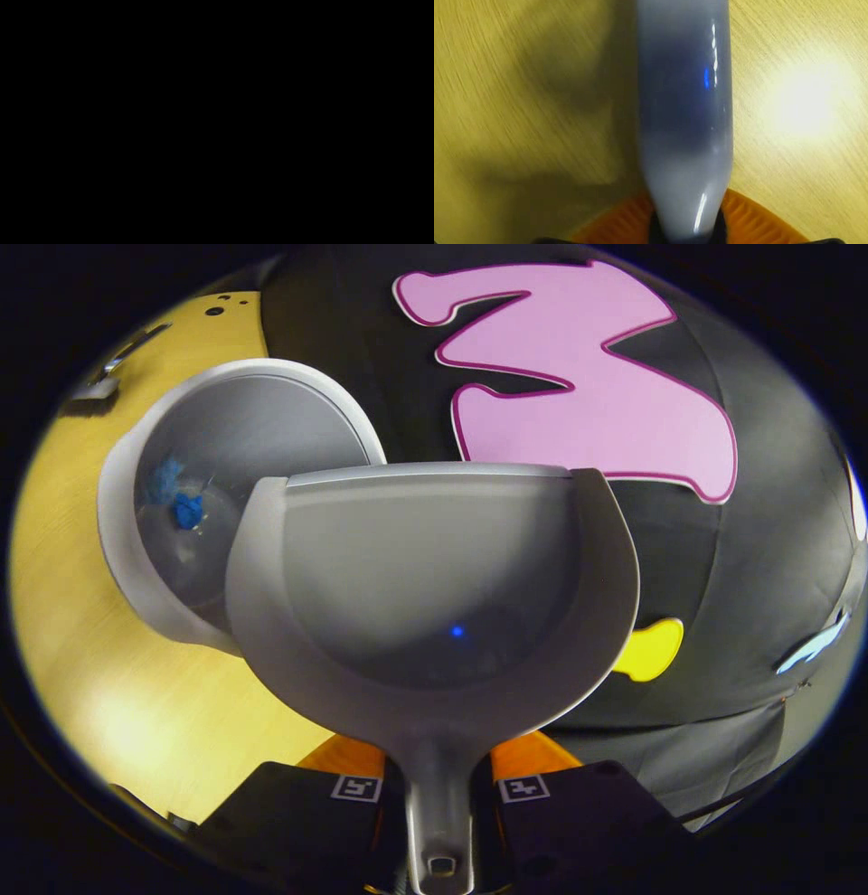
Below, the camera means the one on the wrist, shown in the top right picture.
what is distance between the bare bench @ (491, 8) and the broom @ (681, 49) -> 13.3 cm
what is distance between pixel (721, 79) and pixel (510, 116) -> 12.4 cm
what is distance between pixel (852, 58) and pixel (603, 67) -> 14.4 cm
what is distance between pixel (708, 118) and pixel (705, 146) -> 1.1 cm
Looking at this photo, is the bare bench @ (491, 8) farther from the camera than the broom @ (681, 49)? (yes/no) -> yes
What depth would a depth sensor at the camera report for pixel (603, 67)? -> 13.6 cm
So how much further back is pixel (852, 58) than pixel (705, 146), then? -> 2.5 cm
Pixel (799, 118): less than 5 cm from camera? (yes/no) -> no
